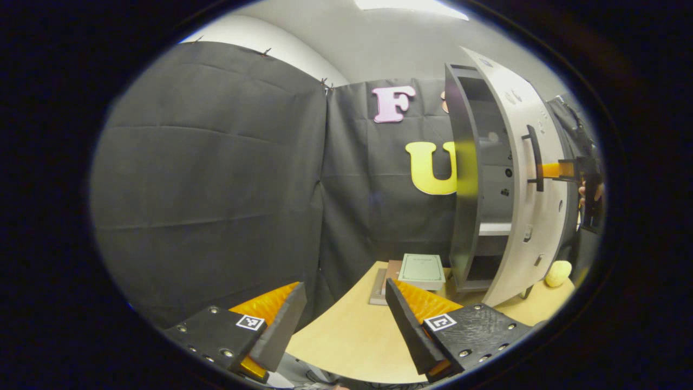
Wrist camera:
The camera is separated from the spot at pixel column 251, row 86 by 59.9 centimeters.
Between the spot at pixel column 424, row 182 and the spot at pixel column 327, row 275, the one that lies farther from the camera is the spot at pixel column 327, row 275.
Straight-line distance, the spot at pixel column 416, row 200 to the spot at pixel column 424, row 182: 10.3 centimeters.
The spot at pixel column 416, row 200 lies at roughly 78.0 centimeters from the camera.
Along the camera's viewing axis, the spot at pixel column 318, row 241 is 103.5 centimeters out.
